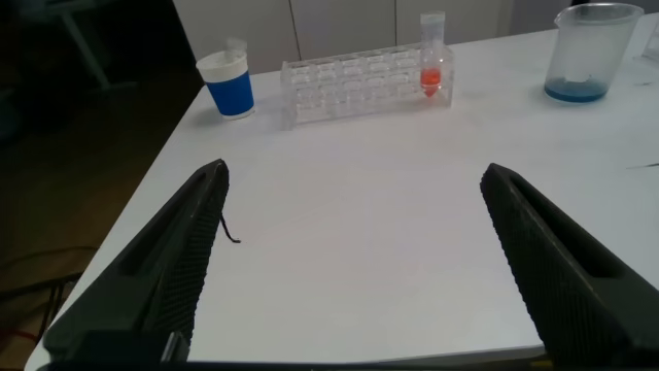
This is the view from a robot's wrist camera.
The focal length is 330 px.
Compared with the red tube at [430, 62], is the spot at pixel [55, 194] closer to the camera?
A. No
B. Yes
A
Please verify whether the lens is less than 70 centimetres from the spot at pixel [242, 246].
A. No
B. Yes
B
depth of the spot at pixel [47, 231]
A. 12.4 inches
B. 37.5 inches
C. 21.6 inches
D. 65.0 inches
D
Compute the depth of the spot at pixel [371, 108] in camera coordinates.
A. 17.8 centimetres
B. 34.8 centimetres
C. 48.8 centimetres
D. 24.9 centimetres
C
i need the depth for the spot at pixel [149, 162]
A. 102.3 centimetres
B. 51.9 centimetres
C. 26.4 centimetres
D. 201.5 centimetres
D
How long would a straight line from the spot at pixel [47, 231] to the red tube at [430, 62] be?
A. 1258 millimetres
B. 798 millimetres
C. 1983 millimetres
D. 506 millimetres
C
